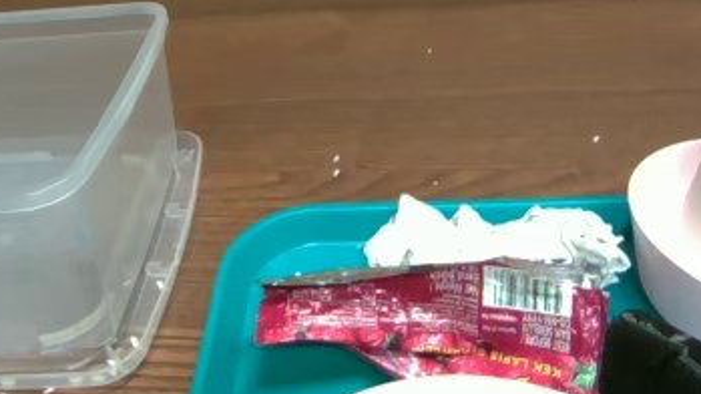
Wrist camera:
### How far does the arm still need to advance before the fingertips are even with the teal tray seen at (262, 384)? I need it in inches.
5.0

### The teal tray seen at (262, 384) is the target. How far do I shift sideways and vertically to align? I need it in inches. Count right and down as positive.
(-0.5, 6.2)

